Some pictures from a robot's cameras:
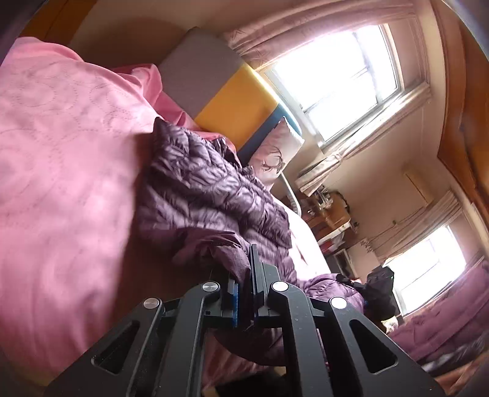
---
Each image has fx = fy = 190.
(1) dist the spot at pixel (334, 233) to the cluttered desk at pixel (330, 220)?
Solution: Around 36 centimetres, point to point.
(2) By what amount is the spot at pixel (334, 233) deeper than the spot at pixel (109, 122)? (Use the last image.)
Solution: It's 223 centimetres farther away.
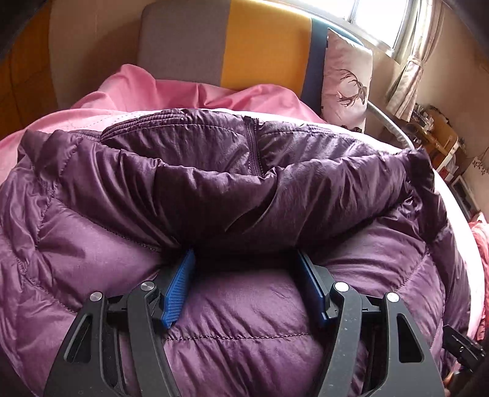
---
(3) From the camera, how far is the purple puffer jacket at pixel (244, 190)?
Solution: Its depth is about 9 centimetres.
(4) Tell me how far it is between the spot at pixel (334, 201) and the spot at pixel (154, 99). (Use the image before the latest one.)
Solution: I get 255 centimetres.
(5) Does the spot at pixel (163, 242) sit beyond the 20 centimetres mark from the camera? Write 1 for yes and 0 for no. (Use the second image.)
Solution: 0
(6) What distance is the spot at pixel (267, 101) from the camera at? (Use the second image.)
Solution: That's 67 centimetres.
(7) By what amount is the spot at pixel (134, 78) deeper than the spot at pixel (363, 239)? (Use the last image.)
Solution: The spot at pixel (134, 78) is farther by 40 centimetres.
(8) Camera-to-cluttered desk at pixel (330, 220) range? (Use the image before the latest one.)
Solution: It's roughly 228 centimetres from the lens.
